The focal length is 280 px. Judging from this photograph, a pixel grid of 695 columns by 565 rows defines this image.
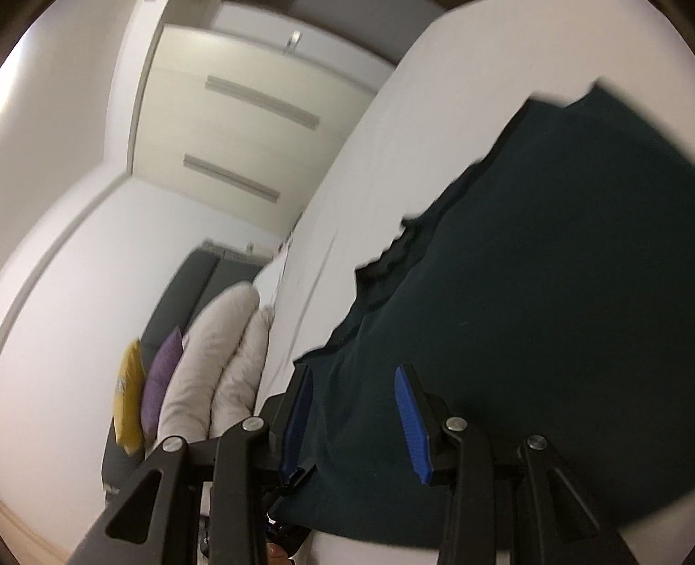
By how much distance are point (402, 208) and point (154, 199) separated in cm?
282.9

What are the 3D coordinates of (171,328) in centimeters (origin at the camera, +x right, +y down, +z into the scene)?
(-116.8, 28.8, 157.9)

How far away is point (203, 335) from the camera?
0.967m

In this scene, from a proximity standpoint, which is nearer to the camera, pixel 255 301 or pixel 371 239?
pixel 371 239

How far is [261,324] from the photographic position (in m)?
1.161

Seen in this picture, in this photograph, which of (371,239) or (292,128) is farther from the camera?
(292,128)

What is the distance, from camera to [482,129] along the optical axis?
32.2 centimetres

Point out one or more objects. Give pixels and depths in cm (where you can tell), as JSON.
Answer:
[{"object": "dark sofa", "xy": [186, 283], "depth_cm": 185.1}, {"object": "yellow cushion", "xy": [129, 393], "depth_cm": 77.3}, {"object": "purple cushion", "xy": [161, 384], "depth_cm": 83.0}, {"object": "bed", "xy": [442, 73]}]

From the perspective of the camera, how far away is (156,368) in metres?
0.884

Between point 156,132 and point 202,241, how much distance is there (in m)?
1.266

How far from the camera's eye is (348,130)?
2.293 metres

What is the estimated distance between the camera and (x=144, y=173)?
7.400 feet

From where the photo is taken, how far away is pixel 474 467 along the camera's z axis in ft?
0.182

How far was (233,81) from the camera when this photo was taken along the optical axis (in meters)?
1.836

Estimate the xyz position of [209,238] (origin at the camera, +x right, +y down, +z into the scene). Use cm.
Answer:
(-132.8, -43.8, 246.1)

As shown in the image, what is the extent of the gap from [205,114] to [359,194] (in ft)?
7.310

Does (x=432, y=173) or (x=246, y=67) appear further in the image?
(x=246, y=67)

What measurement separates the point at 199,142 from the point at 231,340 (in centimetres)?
216.7
